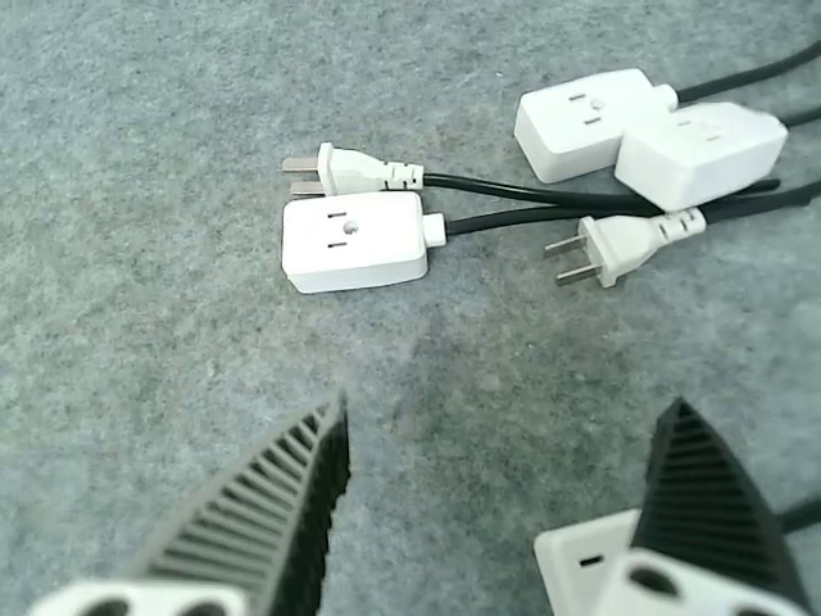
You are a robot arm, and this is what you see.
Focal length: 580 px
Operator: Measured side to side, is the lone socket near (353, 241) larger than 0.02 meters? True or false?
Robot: true
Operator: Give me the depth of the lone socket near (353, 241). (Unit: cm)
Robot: 19.5
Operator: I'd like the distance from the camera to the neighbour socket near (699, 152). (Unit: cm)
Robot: 18.1
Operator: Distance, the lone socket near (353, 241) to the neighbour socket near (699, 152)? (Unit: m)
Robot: 0.113
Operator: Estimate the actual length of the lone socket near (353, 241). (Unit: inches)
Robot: 2.2
